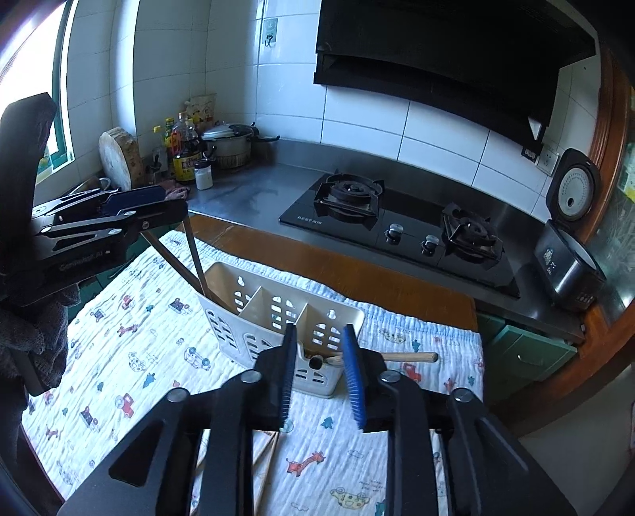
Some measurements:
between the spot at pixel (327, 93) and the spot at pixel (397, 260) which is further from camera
The more distant is the spot at pixel (327, 93).

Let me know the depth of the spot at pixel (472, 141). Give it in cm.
About 69.4 centimetres.

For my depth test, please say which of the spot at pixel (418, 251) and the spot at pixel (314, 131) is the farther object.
That's the spot at pixel (314, 131).

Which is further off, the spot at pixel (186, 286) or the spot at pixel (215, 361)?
Probably the spot at pixel (186, 286).

